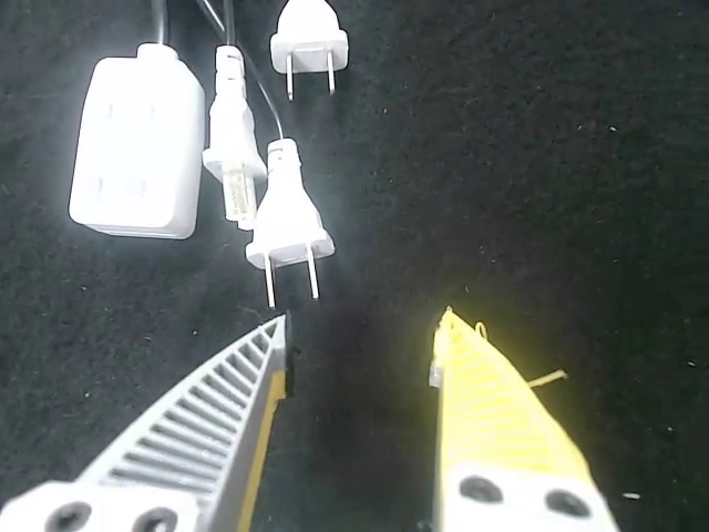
[INFO] the loose two-prong plug seen at (286, 216) camera range: 14.2 centimetres
[INFO] depth to the black tabletop seen at (532, 166): 15.6 centimetres
[INFO] the spot at pixel (139, 377) depth (from camera): 14.4 centimetres
